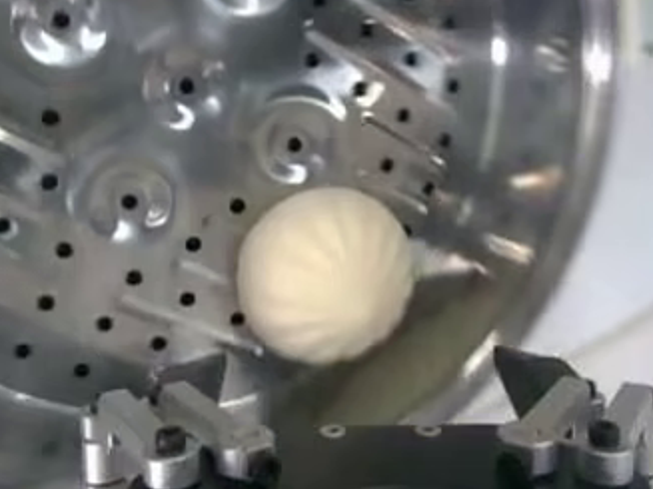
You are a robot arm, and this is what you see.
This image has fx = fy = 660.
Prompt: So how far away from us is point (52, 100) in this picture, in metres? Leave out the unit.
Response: 0.24

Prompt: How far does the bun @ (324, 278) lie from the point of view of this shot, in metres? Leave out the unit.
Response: 0.25

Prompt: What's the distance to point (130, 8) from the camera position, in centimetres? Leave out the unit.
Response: 24

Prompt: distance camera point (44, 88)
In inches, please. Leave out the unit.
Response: 10

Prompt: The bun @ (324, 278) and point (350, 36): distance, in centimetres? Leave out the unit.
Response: 10

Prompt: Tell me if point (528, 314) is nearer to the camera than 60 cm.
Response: yep

